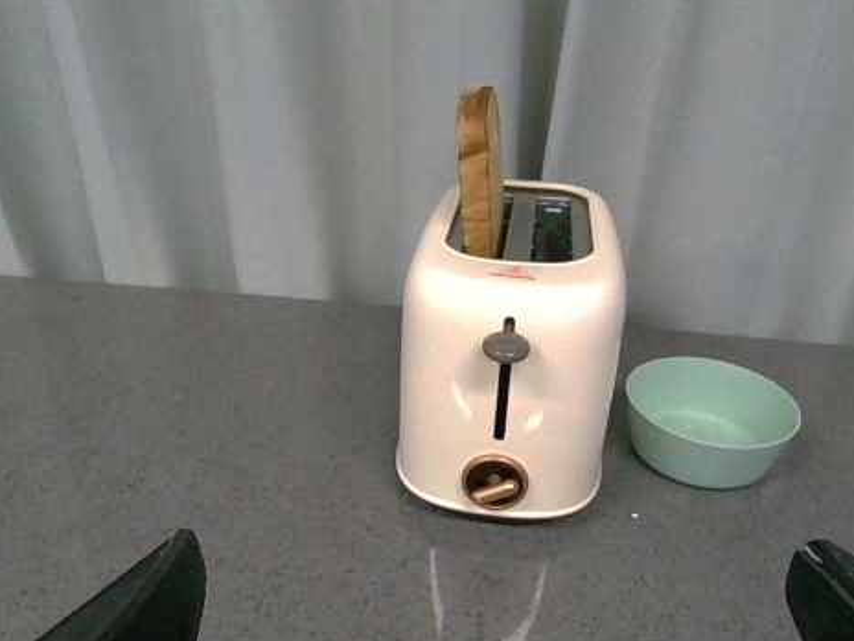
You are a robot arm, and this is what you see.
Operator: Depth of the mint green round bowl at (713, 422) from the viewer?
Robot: About 56cm.
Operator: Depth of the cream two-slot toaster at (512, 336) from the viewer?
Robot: About 37cm.
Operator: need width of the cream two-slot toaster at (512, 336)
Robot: About 12cm.
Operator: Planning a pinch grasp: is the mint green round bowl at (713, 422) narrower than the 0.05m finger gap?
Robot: No.
